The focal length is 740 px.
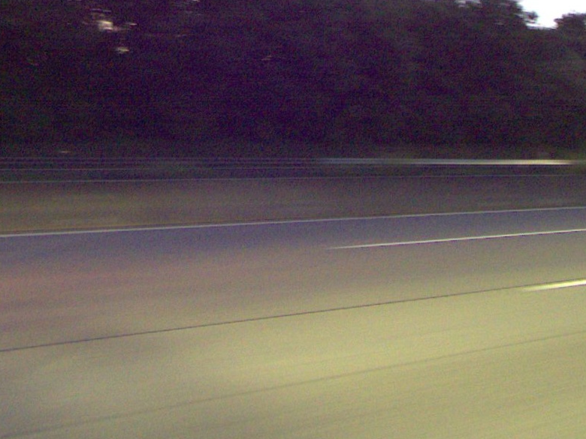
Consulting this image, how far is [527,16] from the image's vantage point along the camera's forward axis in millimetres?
59829

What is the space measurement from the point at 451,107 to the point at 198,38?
2167cm

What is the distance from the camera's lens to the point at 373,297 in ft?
24.8

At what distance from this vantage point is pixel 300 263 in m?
9.60

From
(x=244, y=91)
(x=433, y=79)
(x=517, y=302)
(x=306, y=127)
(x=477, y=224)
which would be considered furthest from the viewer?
(x=433, y=79)

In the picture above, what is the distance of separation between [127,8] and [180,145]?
7.80m

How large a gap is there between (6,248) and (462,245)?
6807 millimetres

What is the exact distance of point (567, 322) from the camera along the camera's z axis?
6766mm

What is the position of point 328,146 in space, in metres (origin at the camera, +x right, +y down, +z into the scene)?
(2.25, -4.48, 47.12)

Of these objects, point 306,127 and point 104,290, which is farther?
point 306,127

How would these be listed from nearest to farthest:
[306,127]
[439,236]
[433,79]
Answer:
[439,236], [306,127], [433,79]

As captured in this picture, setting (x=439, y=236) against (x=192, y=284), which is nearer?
(x=192, y=284)

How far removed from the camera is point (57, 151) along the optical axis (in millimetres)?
36729

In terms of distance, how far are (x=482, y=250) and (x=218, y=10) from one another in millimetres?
32340

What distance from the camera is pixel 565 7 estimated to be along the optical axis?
236ft

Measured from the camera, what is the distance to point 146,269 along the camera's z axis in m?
8.90

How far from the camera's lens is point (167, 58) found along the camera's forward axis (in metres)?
38.6

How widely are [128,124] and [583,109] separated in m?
42.5

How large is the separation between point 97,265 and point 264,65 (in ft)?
118

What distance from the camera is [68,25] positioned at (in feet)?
126

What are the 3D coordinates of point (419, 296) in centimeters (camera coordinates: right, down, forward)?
(129, 74, 771)

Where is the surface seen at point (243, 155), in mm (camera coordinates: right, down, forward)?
(-2934, -3587, 42661)

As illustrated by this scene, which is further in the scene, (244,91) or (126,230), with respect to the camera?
(244,91)
